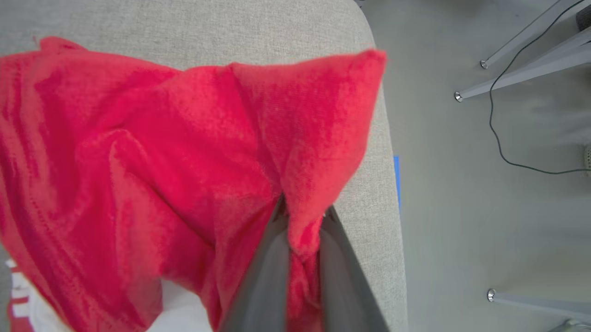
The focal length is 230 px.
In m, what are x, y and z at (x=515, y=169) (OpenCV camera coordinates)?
(0.999, 0.020, 0.989)

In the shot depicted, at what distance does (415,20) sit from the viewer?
1041mm

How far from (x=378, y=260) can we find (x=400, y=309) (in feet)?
0.162

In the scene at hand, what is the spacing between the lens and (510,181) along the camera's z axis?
0.968 m

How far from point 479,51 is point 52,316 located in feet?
5.195

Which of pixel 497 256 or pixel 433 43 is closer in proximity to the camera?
pixel 497 256

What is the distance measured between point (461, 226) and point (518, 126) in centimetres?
62.0

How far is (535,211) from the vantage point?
0.947m

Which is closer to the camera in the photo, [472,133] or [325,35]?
[325,35]

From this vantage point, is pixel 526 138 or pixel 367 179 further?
pixel 526 138

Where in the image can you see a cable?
(501,153)

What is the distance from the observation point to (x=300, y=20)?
0.732ft

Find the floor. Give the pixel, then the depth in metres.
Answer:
(462,207), 0.893 metres

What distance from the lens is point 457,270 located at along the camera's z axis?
0.830m

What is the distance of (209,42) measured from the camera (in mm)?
185

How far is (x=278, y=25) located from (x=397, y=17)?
109.5cm

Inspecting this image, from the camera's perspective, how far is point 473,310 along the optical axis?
82.5 cm

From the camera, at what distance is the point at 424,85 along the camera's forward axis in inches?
38.15

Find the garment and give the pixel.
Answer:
(184, 152)

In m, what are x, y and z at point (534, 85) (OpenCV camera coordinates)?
(1.230, -0.411, 1.098)
